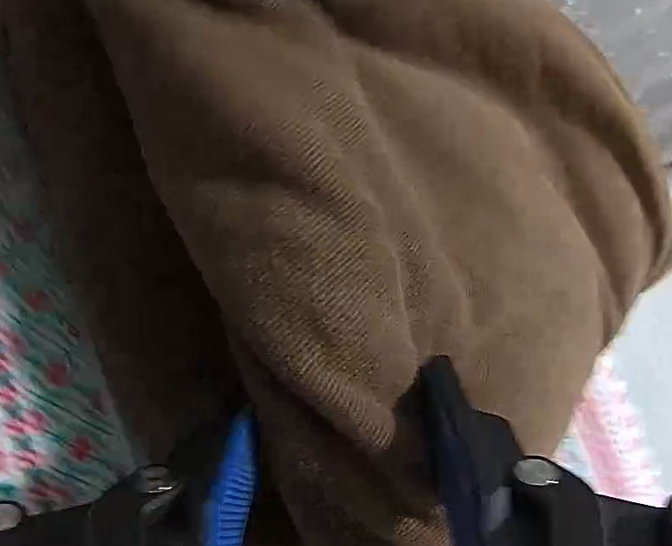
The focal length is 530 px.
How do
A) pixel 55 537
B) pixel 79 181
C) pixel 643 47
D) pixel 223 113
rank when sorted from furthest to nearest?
pixel 643 47, pixel 79 181, pixel 223 113, pixel 55 537

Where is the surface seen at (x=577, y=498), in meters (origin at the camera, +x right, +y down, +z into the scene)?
(0.035, 0.033, 0.067)

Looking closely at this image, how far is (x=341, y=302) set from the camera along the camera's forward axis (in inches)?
3.56

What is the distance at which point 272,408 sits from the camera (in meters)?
0.097

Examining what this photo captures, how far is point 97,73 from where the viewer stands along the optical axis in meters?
0.129

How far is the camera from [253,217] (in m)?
0.089

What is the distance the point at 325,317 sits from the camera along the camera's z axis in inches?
3.54

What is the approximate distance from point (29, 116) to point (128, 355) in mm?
70

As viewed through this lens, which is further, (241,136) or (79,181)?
(79,181)

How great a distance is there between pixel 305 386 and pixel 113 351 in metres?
0.057

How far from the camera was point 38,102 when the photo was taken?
12.2 centimetres

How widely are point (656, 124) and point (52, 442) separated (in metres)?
2.826

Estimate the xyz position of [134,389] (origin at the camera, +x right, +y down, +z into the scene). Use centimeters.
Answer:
(-4.9, 2.9, 12.1)

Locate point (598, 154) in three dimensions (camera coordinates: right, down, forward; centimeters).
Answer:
(7.2, -3.2, 12.9)

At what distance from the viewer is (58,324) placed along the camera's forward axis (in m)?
0.115

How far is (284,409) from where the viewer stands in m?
0.096

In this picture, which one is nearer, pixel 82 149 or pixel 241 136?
pixel 241 136

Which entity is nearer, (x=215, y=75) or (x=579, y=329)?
(x=215, y=75)

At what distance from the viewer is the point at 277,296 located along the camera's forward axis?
8.9 cm

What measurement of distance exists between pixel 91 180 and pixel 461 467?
10.7 centimetres

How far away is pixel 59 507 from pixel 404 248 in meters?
0.094

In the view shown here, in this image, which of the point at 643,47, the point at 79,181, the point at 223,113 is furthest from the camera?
the point at 643,47
